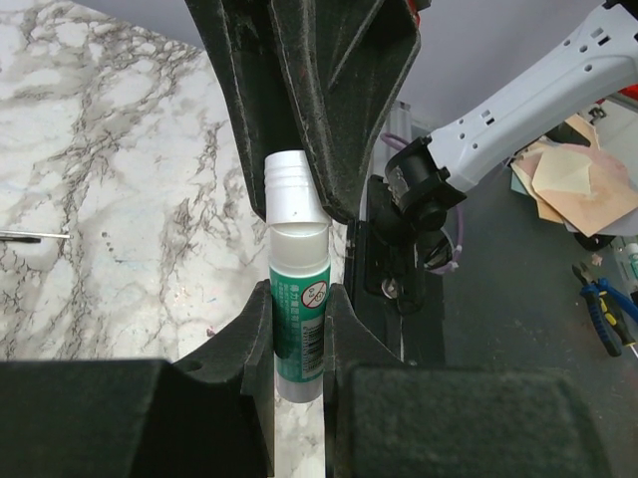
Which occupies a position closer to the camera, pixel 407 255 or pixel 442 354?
pixel 442 354

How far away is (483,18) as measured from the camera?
0.58 metres

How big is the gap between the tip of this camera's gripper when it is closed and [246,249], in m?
0.33

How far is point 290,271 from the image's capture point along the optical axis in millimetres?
115

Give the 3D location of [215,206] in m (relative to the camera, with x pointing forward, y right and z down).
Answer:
(0.481, -0.131, -0.046)

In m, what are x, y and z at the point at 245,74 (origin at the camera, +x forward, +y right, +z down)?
(0.115, -0.023, -0.050)

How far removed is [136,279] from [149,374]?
0.41 metres

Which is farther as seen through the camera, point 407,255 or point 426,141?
point 407,255

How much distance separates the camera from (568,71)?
1.109 feet

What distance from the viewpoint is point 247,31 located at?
11.8 centimetres

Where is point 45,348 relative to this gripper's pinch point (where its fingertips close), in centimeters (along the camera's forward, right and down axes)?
(19.4, -23.9, 7.4)

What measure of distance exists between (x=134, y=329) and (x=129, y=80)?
36.2 centimetres

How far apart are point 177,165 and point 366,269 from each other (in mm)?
273

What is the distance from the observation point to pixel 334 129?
111mm

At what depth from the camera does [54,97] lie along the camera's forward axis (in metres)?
0.48

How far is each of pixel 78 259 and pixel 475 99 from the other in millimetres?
659

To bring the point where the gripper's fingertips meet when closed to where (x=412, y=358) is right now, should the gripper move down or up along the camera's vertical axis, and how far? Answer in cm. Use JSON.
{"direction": "down", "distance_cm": 11.7}

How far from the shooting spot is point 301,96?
10.4cm

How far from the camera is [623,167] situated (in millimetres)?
738

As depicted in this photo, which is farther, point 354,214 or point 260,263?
point 260,263

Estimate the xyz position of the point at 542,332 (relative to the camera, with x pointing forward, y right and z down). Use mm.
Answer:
(555, 316, 127)

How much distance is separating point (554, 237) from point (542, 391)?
2.470ft

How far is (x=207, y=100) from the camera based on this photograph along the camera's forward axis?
57.2 cm

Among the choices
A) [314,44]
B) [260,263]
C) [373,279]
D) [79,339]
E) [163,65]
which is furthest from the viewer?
[163,65]

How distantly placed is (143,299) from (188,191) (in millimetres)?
148

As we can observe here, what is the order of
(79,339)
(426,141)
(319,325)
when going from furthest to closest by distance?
1. (426,141)
2. (79,339)
3. (319,325)

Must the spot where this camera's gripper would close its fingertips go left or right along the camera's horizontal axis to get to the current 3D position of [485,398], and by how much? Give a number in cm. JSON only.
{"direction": "right", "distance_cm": 2.0}
